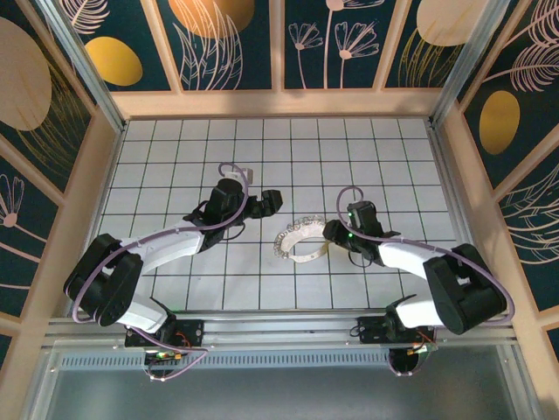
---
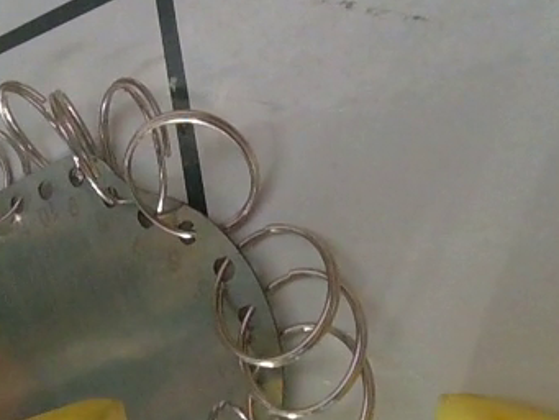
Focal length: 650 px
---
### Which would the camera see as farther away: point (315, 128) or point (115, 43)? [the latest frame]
Point (115, 43).

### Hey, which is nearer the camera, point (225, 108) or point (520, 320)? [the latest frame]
Point (520, 320).

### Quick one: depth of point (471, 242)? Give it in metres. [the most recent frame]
About 0.092 m.

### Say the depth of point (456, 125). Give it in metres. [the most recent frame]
About 0.092 m.

